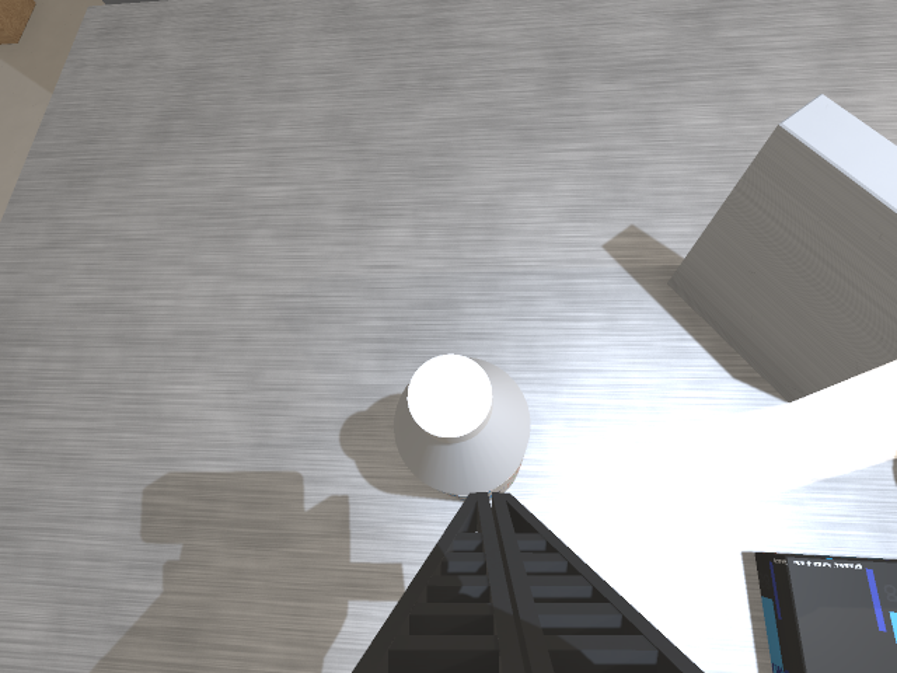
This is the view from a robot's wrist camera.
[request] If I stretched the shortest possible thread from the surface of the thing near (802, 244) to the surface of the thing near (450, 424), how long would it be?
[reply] 6 in
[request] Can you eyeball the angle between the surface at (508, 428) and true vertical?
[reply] 27 deg
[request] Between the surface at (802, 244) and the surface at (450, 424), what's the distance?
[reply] 8 in
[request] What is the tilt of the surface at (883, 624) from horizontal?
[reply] 0 deg
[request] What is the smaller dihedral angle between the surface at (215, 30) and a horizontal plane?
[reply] 0 deg
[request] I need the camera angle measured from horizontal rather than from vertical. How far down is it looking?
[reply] 69 deg
